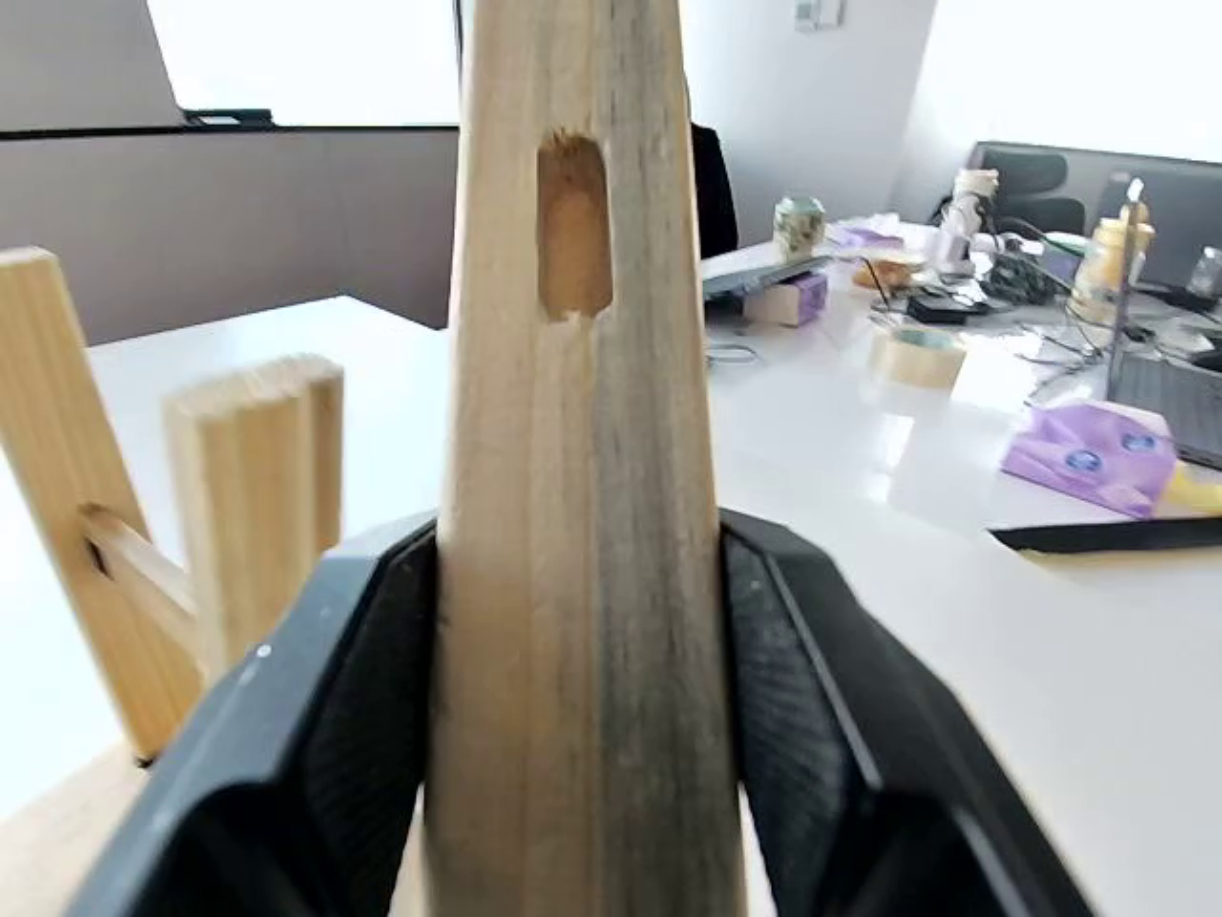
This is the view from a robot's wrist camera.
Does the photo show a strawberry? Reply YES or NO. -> NO.
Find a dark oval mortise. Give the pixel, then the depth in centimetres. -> (575, 226), 9.3 cm
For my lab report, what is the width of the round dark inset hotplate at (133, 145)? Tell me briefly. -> No round dark inset hotplate in view, so I can't say.
